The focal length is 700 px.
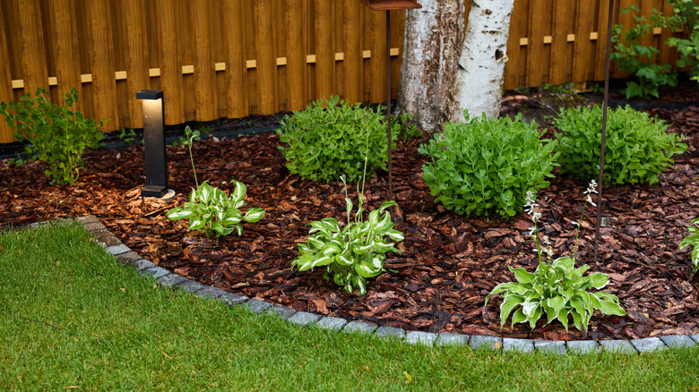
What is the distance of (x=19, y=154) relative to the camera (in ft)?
20.1

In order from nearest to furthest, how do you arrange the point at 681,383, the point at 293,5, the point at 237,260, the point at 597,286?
the point at 681,383 → the point at 597,286 → the point at 237,260 → the point at 293,5

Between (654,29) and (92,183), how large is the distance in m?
6.68

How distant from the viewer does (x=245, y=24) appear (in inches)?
264

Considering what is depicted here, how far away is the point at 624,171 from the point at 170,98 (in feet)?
13.2

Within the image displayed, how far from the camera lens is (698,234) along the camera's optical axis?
13.4 feet

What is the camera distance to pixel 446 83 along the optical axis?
643 cm

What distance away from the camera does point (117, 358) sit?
3316 millimetres

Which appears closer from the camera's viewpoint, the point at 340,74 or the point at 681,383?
the point at 681,383

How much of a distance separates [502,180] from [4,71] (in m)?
4.22

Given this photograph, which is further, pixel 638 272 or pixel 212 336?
pixel 638 272

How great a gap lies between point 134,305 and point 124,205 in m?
1.61

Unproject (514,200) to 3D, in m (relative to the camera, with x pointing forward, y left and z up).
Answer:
(4.54, -1.07, -0.03)

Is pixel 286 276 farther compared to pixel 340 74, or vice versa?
pixel 340 74

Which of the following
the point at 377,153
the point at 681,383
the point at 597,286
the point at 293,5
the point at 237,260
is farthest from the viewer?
the point at 293,5

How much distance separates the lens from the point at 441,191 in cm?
472

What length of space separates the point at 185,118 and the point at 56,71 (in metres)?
1.21

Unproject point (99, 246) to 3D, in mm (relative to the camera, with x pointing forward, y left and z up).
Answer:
(4422, 1581, -320)

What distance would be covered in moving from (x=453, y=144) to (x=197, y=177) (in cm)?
230

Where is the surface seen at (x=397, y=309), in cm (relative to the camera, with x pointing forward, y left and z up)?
(379, -26, -61)

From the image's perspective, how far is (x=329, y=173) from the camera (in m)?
5.34

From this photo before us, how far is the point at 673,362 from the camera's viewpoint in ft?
10.6

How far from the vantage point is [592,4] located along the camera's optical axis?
8055 millimetres
